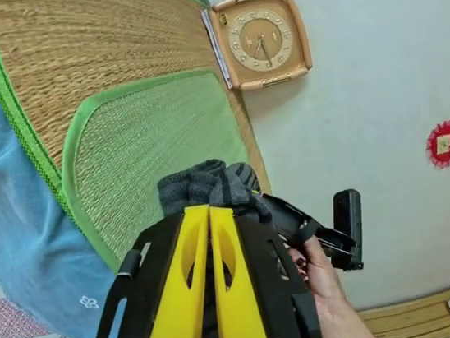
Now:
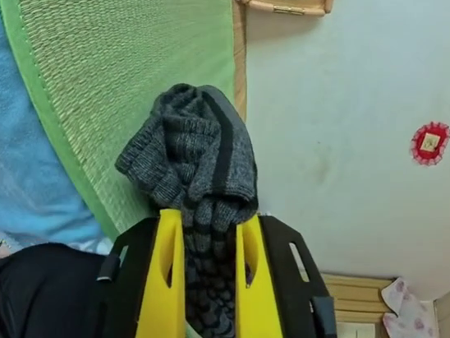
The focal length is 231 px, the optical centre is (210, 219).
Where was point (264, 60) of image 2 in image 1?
[270, 130]
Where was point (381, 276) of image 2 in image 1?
[445, 288]
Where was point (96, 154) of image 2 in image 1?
hidden
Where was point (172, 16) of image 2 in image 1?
[187, 152]
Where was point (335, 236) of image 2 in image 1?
[386, 266]
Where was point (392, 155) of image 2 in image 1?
[414, 171]
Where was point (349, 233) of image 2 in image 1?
[399, 259]
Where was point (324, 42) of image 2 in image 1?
[316, 95]
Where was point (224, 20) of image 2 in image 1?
[226, 116]
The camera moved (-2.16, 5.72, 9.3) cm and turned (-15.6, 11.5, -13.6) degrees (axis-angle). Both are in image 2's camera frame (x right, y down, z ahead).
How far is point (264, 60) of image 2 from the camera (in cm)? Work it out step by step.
Match in image 1: (270, 130)
Lens distortion: too large to triangulate
Depth by eye ≈ 89.7 cm
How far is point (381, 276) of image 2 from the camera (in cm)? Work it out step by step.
Match in image 1: (445, 288)
Lens distortion: too large to triangulate
Depth by eye ≈ 180.5 cm
